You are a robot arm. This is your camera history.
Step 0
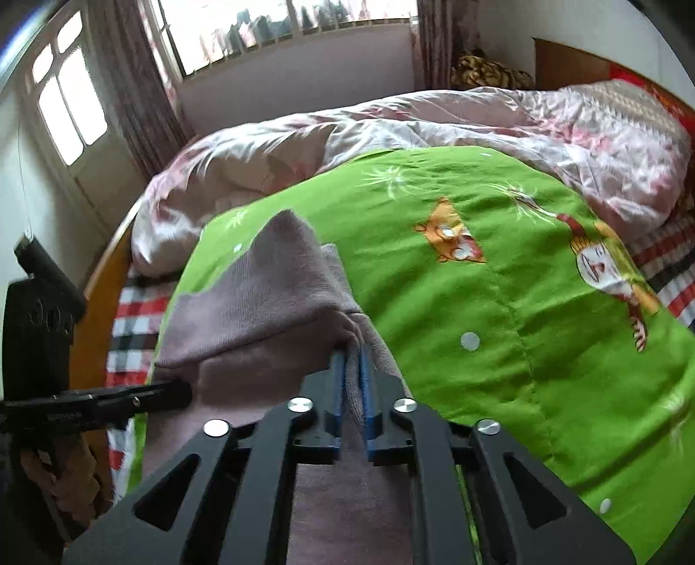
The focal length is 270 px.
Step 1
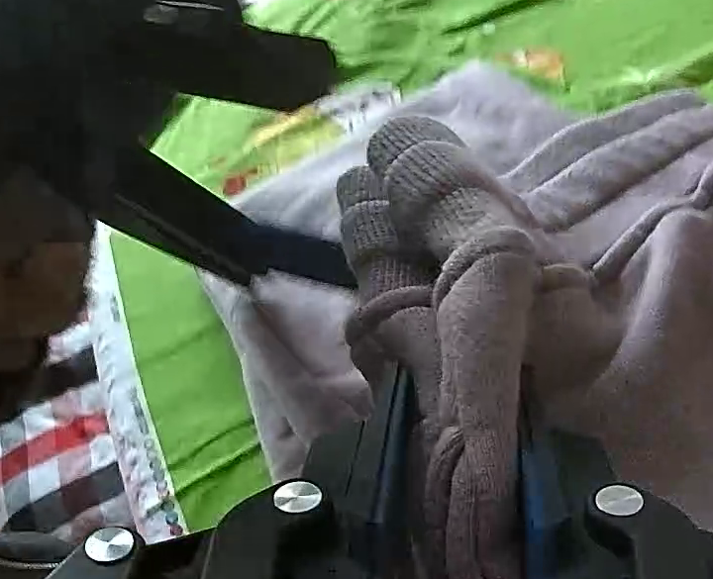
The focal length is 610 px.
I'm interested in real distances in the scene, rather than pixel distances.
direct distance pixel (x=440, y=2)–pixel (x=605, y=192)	39.3 centimetres.
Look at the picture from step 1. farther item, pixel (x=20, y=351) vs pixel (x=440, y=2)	Pixel (x=440, y=2).
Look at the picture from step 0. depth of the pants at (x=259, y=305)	13.3 centimetres.
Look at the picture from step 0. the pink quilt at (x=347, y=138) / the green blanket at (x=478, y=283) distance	42.9 centimetres.
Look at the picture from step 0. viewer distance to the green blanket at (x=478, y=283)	14.1 centimetres.
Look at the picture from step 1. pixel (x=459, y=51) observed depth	42.5 centimetres.
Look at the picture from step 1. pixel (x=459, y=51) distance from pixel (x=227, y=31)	35.7 centimetres.
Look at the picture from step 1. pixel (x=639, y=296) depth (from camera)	14.9 centimetres.
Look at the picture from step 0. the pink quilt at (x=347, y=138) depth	45.6 centimetres.
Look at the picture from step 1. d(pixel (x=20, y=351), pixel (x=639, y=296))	19.0 centimetres.
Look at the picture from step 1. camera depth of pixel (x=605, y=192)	18.6 centimetres.
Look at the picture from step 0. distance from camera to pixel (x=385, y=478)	8.3 centimetres.
